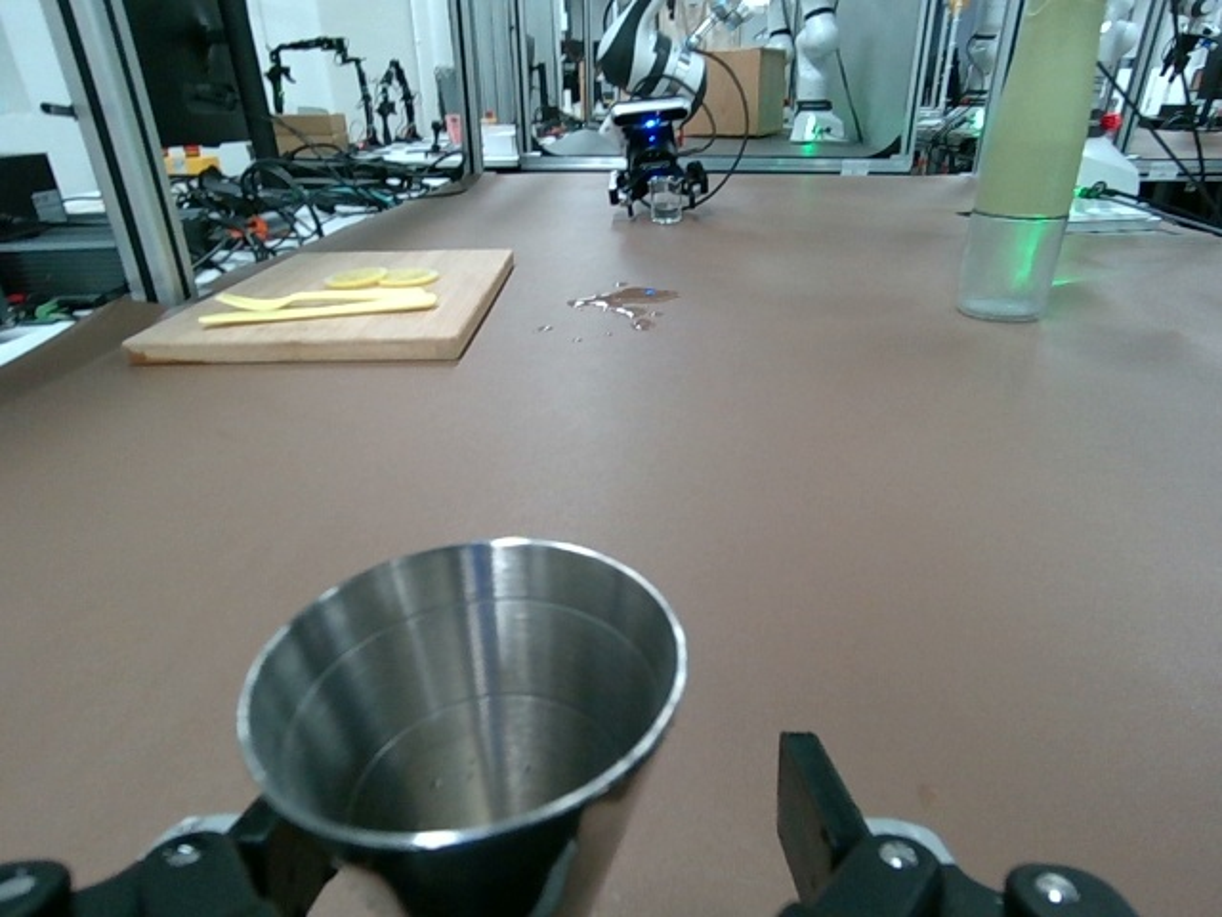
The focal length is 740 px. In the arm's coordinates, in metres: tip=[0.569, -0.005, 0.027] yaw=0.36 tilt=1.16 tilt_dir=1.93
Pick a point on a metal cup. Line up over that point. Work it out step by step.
Metal cup: at (463, 717)
Where the gripper would land: (582, 864)
Offset right in the image: about -0.015 m
Offset up in the image: about -0.024 m, ignoring height (the point only appears above the landing spot because of the viewpoint)
Image right, in the arm's axes = (cos(yaw), sin(yaw)) = (cos(0.36), sin(0.36)) = (0.936, 0.352)
Image up, in the arm's axes = (-sin(yaw), cos(yaw)) = (-0.352, 0.936)
Move = offset right * image right + offset up * image up = -0.015 * (0.936, 0.352) + (-0.024) * (-0.352, 0.936) = (-0.006, -0.028) m
Goal = tip + move = (0.569, -0.005) + (-0.006, -0.028) = (0.563, -0.033) m
Distance to move = sqrt((-0.006)^2 + (-0.028)^2) = 0.029 m
Lined up before the move (within 0.02 m)? 0.029 >= 0.02, so no
